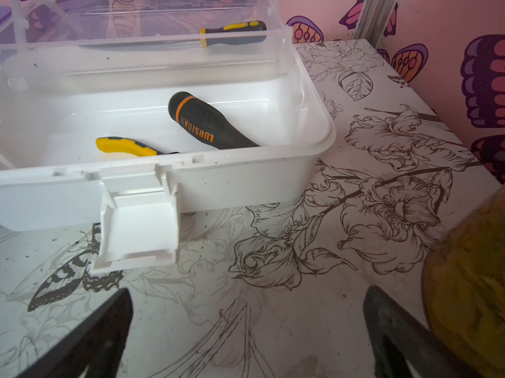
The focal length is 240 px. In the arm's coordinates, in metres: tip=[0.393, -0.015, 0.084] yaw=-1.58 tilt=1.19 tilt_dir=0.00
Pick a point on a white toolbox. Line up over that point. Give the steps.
White toolbox: at (244, 179)
Going straight down, the gripper lands at: (249, 335)
Gap right in the picture ≈ -0.004 m
Gap up in the picture ≈ 0.078 m
Picture right, in the arm's axes = (cos(yaw), sin(yaw)) = (cos(-1.58), sin(-1.58)) = (-0.009, -1.000)
Picture up, in the arm's axes = (-sin(yaw), cos(yaw)) = (1.000, -0.009)
Move = gap right · picture right + gap up · picture up = -0.004 · (-0.009, -1.000) + 0.078 · (1.000, -0.009) = (0.078, 0.003) m
Target = tip + move = (0.393, -0.015) + (0.078, 0.003) = (0.471, -0.012) m
Length of the move = √(0.078² + 0.003²) = 0.078 m
Lined up before moving (within 0.02 m)? 0.078 ≥ 0.02, so no
